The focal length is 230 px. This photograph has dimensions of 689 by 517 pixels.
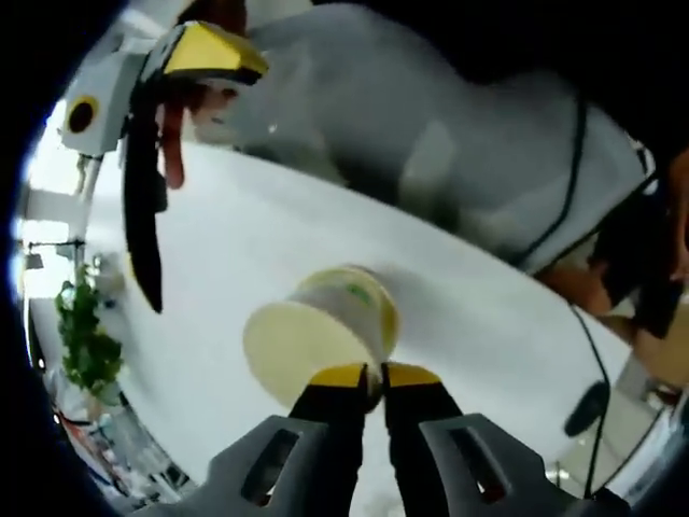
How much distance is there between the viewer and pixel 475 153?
0.506 feet

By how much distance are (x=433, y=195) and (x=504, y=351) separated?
0.189m

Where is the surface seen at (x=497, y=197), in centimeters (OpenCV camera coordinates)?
(11.5, -6.1, 17.6)

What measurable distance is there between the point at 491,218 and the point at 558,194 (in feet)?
0.251

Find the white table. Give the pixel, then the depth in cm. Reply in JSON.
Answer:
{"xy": [258, 237], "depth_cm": 25.9}

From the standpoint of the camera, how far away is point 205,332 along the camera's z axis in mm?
284

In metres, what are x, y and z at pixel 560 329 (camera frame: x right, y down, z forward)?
(0.233, 0.078, 0.199)

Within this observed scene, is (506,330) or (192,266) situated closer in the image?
(506,330)

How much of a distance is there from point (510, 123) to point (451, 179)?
8.2 centimetres

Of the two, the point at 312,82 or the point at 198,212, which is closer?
the point at 312,82

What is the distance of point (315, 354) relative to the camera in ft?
0.314

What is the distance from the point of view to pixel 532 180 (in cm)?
13.9

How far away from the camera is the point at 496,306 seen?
8.46 inches

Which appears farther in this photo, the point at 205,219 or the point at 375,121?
the point at 205,219

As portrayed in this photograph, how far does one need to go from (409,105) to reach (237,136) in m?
0.257

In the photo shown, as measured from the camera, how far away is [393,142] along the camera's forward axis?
0.612 ft

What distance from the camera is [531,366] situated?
20.6 cm

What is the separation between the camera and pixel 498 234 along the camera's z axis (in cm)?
20.9
